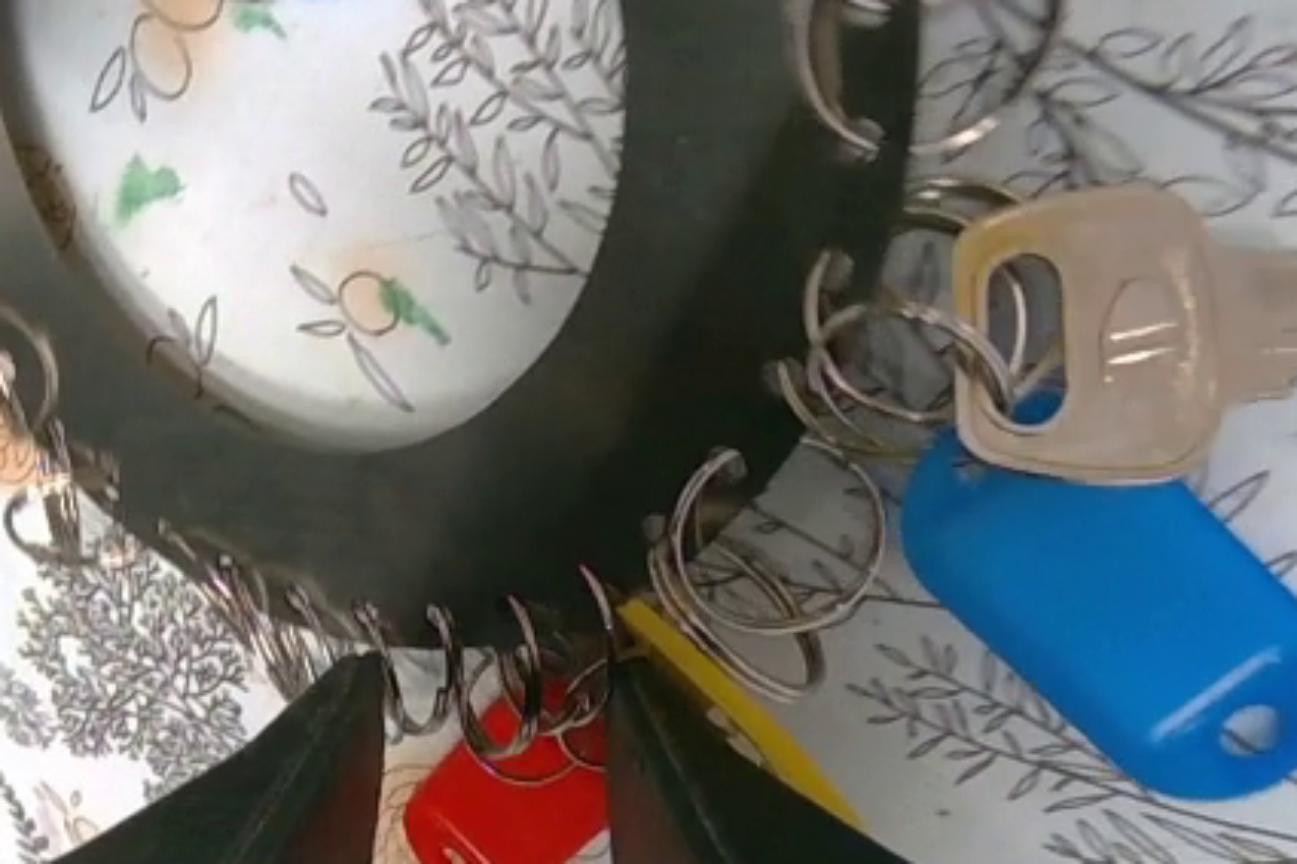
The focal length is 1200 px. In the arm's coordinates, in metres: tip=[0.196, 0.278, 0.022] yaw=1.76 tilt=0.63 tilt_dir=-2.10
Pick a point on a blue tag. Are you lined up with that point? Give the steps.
Blue tag: pixel (1121, 599)
Going straight down, the gripper lands at: (512, 655)
Error right in the picture ~ 0.065 m
Error up in the picture ~ 0.030 m
Picture right, in the arm's axes = (cos(yaw), sin(yaw)) = (cos(1.76), sin(1.76)) = (-0.188, 0.982)
Picture up, in the arm's axes = (-sin(yaw), cos(yaw)) = (-0.982, -0.188)
Move = error right * picture right + error up * picture up = 0.065 * (-0.188, 0.982) + 0.030 * (-0.982, -0.188) = (-0.042, 0.058) m
New position = tip + move = (0.196, 0.278) + (-0.042, 0.058) = (0.154, 0.336) m
Distance to move = sqrt((-0.042)**2 + 0.058**2) = 0.072 m
Lined up (within 0.02 m)? 0.072 >= 0.02, so no
